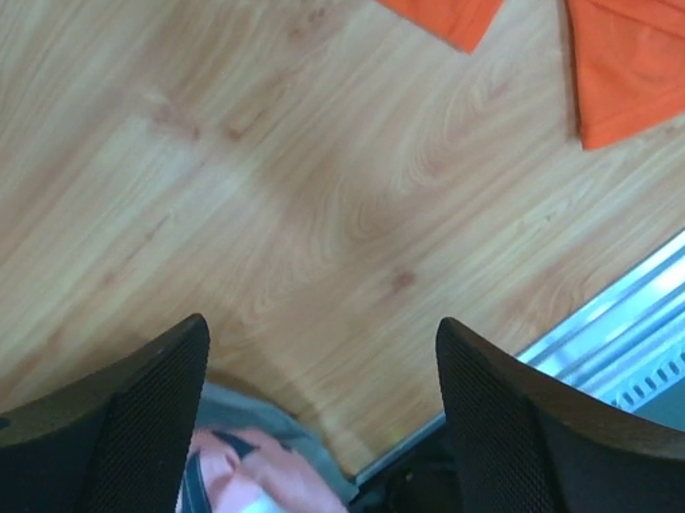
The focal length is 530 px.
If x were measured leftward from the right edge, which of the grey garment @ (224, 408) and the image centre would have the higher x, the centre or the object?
the object
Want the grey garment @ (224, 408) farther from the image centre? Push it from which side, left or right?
right
